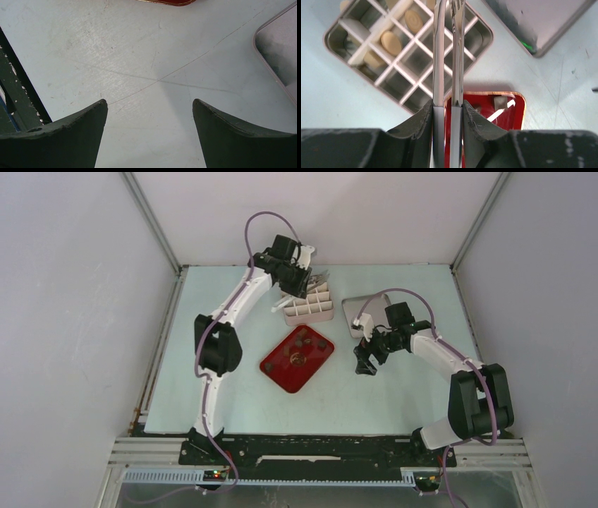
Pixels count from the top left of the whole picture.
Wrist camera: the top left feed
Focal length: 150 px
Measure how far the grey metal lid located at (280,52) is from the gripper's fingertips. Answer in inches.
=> Approx. 6.7 in.
